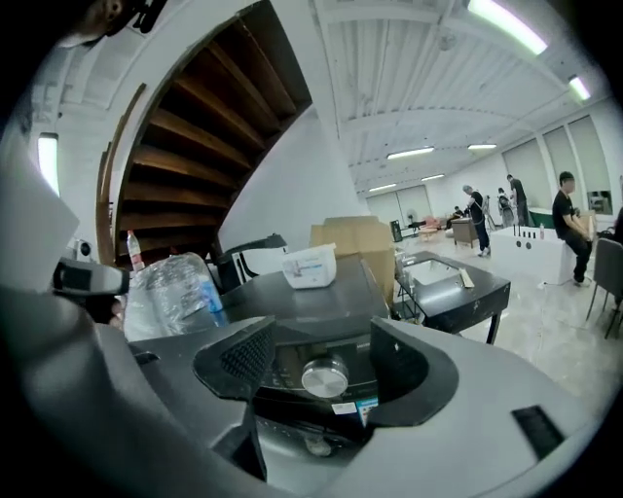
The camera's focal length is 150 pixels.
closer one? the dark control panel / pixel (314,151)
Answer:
the dark control panel
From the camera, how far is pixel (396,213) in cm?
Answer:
481.0 cm
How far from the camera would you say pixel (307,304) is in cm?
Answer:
29.2 cm
